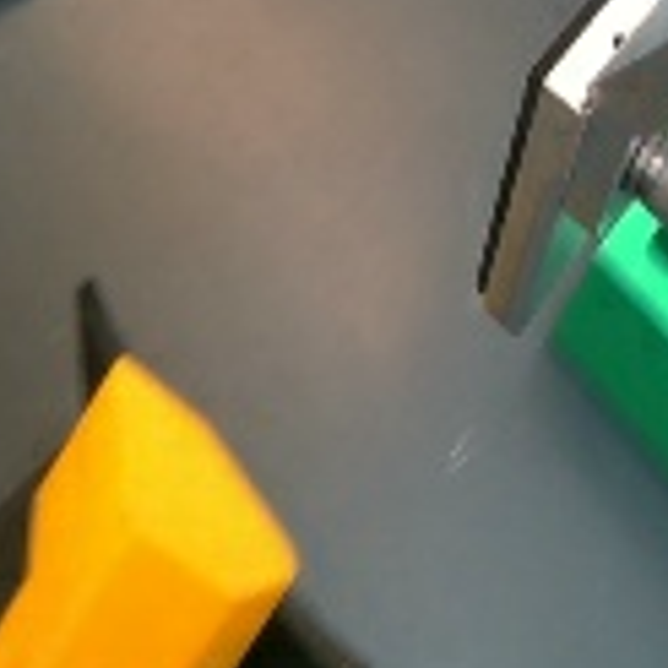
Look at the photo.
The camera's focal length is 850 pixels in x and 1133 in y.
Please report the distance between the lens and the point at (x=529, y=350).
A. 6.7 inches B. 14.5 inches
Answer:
B
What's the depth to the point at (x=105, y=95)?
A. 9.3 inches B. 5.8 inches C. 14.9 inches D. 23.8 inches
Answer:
C
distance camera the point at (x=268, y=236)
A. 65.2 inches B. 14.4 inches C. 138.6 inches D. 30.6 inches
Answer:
B
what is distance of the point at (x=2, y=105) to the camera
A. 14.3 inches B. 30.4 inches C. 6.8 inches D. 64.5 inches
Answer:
A
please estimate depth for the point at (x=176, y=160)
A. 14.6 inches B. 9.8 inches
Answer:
A
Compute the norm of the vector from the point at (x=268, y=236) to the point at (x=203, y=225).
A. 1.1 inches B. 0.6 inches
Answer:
A
